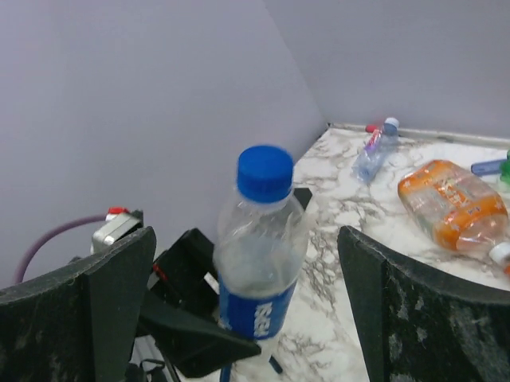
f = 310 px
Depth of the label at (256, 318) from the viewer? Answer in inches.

9.1 inches

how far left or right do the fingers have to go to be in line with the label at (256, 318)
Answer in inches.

0.2 inches right

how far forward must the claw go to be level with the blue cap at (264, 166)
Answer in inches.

1.5 inches

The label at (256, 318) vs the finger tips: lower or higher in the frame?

Lower

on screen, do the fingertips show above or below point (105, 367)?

Above

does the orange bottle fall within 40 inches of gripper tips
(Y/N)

Y

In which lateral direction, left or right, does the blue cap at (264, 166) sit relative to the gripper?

Right

